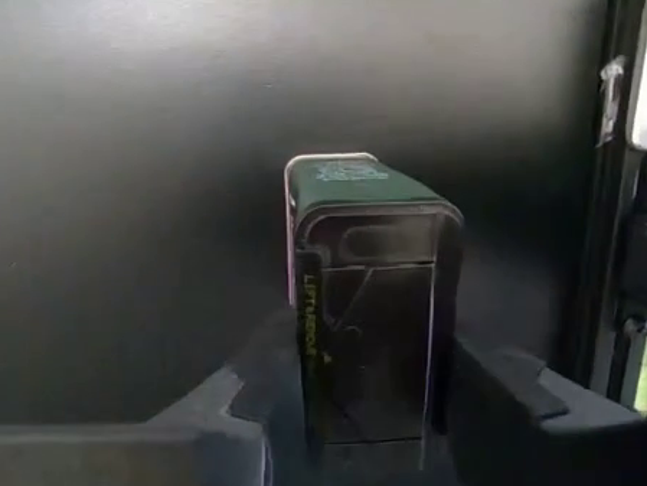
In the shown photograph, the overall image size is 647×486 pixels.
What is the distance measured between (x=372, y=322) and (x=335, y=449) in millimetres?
28

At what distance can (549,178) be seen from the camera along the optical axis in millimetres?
168

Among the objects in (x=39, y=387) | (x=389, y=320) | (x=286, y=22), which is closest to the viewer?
(x=389, y=320)

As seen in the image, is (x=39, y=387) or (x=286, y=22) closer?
(x=286, y=22)

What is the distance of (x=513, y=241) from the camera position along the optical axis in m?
0.174

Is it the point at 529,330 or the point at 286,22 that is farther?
the point at 529,330

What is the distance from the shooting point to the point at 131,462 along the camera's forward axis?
0.035 m

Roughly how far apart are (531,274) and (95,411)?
174 millimetres

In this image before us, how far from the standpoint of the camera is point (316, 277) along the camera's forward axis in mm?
84

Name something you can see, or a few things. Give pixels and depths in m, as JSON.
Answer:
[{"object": "dark box", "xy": [371, 297], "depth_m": 0.084}]

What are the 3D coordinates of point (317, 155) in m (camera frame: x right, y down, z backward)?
(-0.002, -0.029, -0.156)

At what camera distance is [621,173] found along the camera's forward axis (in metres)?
0.152

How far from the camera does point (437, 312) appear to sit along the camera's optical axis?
0.086 metres

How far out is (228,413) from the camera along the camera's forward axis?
6.0 centimetres

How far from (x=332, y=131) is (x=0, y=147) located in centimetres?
10.5

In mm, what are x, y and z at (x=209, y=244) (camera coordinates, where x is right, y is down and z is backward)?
(-39, 1, -162)

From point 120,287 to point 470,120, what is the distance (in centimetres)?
13.4

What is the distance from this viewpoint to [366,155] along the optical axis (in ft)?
0.512
